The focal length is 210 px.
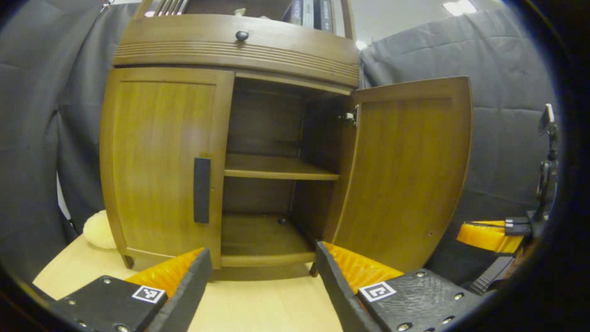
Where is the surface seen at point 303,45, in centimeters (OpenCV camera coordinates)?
(3.1, -29.5, 36.8)

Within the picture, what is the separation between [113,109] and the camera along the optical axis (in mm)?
248

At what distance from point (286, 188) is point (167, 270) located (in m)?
0.824

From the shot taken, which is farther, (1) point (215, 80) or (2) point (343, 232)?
(2) point (343, 232)

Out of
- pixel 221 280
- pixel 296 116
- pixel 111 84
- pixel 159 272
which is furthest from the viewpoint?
pixel 296 116

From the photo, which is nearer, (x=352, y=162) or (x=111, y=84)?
(x=111, y=84)

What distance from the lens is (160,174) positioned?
1.044ft

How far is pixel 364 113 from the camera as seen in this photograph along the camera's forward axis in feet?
1.377

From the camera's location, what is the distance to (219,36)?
0.308m

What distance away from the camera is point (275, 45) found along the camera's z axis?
0.350 meters

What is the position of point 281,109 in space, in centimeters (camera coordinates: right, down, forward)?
(-5.2, -26.7, 81.4)

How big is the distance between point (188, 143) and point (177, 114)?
0.065 m

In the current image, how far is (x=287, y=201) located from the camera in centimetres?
94.0

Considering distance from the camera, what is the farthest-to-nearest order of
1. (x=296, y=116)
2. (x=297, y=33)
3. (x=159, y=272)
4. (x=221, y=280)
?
(x=296, y=116) → (x=221, y=280) → (x=297, y=33) → (x=159, y=272)

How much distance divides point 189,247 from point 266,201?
538 mm

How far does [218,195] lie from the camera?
14.56 inches

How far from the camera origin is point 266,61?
35.1 cm

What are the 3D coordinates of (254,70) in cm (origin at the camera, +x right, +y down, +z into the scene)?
(-7.4, -21.6, 35.6)

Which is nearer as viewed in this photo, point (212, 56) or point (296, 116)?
point (212, 56)

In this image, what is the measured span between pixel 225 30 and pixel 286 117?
21.15 inches

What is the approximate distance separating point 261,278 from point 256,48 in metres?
0.720

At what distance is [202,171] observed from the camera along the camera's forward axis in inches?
13.38

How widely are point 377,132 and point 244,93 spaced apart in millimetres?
574
